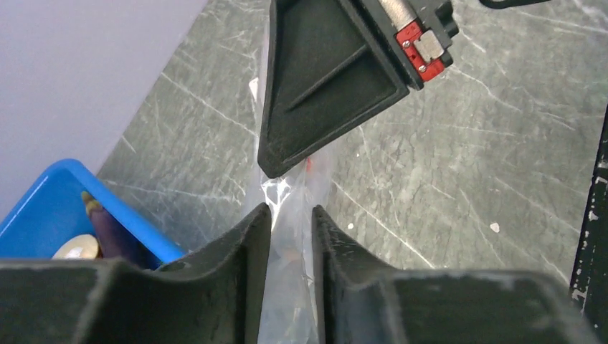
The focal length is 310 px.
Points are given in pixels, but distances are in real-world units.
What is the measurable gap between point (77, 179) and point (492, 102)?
22.52 inches

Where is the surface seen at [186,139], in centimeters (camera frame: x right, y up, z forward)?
(-20.3, 6.0, 53.6)

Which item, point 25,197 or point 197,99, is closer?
point 25,197

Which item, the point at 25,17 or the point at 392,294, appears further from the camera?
the point at 25,17

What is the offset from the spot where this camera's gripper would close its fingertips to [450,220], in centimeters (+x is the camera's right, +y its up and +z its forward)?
(17.5, -3.6, 20.5)

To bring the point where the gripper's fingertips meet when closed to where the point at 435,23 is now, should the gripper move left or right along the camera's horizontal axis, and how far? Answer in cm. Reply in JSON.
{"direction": "right", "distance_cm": 5.0}

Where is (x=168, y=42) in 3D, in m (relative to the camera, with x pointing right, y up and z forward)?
(-0.275, 0.269, 0.630)

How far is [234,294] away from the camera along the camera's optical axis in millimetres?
75

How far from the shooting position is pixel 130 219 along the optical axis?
0.339 m

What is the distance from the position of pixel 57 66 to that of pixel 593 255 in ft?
2.418

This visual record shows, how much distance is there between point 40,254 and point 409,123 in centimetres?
55.5

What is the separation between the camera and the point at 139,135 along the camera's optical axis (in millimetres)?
577

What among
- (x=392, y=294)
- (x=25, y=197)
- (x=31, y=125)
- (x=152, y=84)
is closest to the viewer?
(x=392, y=294)

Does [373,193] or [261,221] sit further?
[373,193]

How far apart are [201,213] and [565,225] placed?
1.482 feet

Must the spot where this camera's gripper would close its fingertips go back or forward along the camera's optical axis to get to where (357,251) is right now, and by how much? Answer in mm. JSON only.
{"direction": "back", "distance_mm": 58}

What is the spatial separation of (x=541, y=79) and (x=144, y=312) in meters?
0.486

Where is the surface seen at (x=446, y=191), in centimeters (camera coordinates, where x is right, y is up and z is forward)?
(17.0, -2.1, 36.7)

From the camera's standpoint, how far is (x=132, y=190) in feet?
1.743

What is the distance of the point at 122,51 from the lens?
1.830ft

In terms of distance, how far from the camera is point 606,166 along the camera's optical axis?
0.325 meters

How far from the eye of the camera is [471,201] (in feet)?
1.164

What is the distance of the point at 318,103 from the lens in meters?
0.138

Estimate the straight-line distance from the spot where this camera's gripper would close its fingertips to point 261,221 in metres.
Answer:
0.032

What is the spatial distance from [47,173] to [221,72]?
1.026ft

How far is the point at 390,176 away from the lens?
0.396 m

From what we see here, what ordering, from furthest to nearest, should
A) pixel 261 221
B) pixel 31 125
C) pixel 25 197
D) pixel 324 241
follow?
pixel 31 125 > pixel 25 197 > pixel 261 221 > pixel 324 241
